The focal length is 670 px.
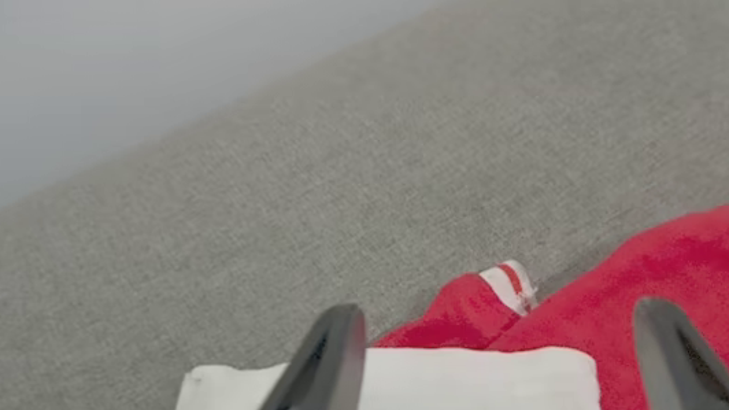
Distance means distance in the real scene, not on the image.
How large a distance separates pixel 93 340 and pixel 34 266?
0.05 metres

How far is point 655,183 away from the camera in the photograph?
0.871 ft

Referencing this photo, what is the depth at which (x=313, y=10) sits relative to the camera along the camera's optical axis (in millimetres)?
475

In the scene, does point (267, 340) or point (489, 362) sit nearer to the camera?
point (489, 362)

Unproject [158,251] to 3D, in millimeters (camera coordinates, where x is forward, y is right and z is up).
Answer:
(290, -81, -19)

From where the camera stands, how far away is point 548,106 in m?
0.30

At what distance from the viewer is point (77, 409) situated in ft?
0.84

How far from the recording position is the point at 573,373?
187 millimetres

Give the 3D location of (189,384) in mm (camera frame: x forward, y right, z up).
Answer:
(243, -58, -61)

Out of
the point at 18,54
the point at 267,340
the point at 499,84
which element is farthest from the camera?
the point at 18,54

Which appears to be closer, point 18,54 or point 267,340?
point 267,340

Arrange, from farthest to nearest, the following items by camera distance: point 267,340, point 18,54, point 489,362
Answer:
point 18,54
point 267,340
point 489,362

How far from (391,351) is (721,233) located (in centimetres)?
12.4

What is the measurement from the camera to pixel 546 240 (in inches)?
10.19

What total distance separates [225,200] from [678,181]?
0.19 m

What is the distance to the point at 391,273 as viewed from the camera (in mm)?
263

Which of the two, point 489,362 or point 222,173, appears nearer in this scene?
point 489,362

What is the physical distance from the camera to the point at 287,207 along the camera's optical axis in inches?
11.46

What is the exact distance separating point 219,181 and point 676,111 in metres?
0.20

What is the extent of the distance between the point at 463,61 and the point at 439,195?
84 millimetres

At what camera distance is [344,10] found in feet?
1.61

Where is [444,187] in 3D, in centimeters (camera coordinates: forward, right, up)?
(28.3, 3.4, 0.8)

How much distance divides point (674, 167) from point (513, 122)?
0.244 feet
